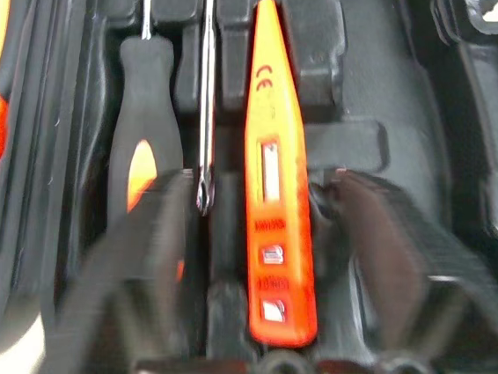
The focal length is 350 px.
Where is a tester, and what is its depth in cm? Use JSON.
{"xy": [275, 172], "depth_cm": 10.0}
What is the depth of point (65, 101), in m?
0.107
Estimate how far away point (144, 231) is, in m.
0.077
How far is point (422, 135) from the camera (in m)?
0.122
